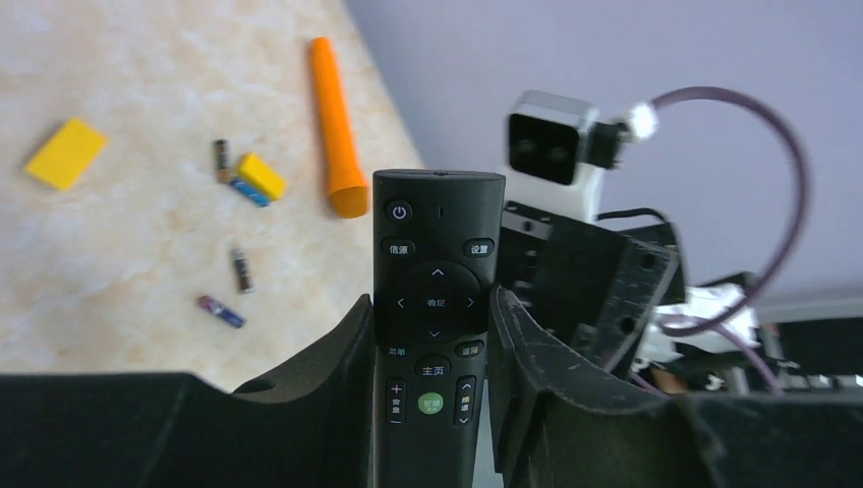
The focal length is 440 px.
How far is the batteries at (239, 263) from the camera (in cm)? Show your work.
Actual span ~ 4.4 cm
Edges: (236, 248), (247, 292)
Apparent span = sqrt((247 - 236)**2 + (292 - 248)**2) = 45 px
Distance from the camera = focal length * actual span / apparent span = 440 * 4.4 / 45 = 43.0 cm
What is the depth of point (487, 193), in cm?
13.2
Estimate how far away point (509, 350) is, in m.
0.100
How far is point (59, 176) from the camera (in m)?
0.299
